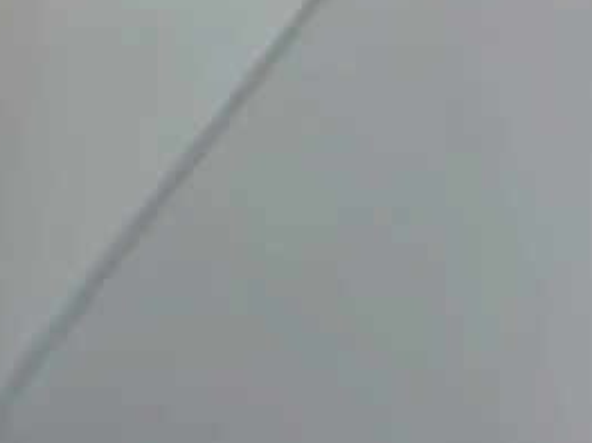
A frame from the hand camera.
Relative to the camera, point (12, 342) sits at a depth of 0.77 meters.
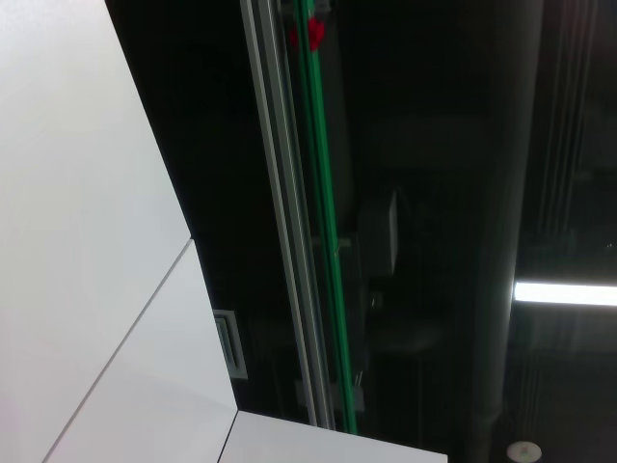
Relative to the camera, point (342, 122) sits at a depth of 2.62 meters.
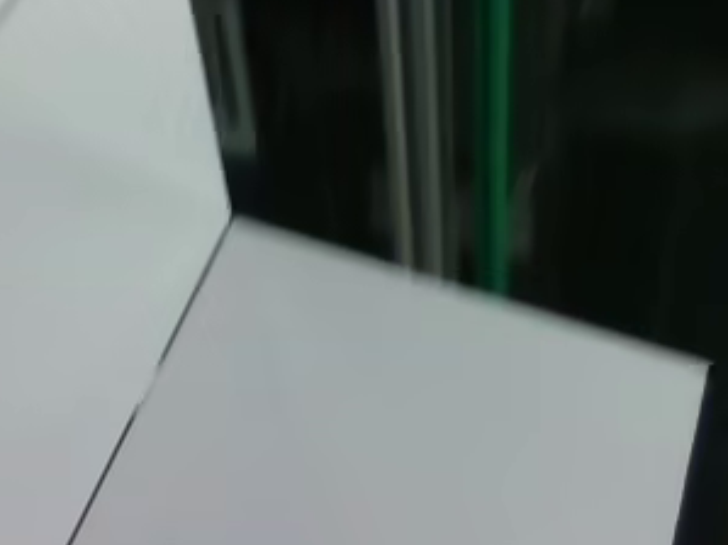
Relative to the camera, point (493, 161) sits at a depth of 3.62 meters.
